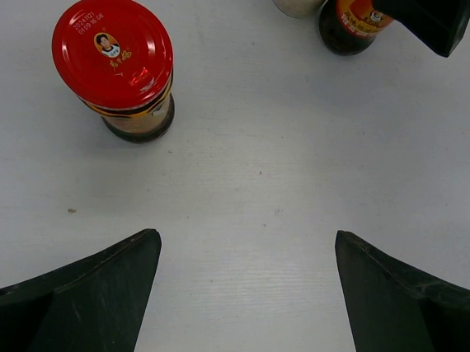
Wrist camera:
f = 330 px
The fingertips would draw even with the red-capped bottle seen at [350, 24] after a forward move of 0.26 m.
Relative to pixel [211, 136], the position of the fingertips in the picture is lower.
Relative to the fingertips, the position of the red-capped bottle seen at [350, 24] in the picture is higher.
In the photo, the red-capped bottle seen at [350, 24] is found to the right of the gripper.
